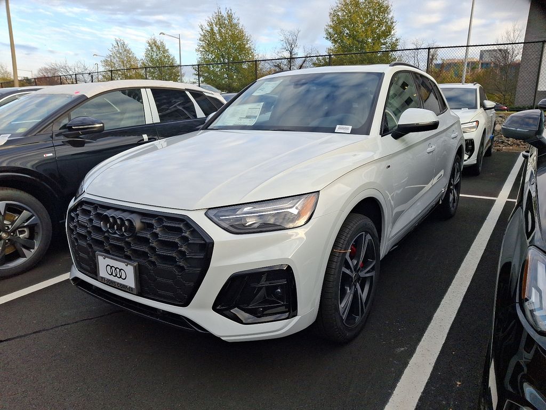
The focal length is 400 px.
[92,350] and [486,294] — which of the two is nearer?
[92,350]

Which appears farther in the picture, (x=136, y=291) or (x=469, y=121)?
(x=469, y=121)

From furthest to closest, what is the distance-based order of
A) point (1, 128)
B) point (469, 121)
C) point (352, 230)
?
point (469, 121), point (1, 128), point (352, 230)

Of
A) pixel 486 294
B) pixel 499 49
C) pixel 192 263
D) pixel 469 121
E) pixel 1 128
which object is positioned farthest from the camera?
pixel 499 49

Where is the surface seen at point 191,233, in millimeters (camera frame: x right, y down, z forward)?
(-383, 132, 1905)

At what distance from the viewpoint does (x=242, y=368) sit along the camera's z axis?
7.60ft

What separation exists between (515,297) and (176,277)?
1415mm

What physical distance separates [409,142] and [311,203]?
1.46m

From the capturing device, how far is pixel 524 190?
225 cm

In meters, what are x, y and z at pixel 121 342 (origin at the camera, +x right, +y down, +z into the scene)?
(-0.96, 0.87, 2.57)

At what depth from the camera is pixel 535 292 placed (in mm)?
1341

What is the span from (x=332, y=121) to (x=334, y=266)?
127 centimetres

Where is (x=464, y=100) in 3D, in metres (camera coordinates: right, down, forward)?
(3.81, -2.08, 8.05)

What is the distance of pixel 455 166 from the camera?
4.72m

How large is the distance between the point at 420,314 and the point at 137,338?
1.93 m

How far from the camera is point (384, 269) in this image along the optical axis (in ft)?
11.7

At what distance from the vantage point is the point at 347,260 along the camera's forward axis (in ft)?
7.63

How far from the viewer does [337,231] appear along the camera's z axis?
7.06ft

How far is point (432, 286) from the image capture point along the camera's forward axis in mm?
3240

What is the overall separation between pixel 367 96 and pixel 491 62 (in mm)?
16288

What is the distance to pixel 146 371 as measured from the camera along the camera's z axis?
2295 millimetres

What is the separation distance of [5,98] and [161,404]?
7295 millimetres

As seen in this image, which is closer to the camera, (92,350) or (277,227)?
(277,227)
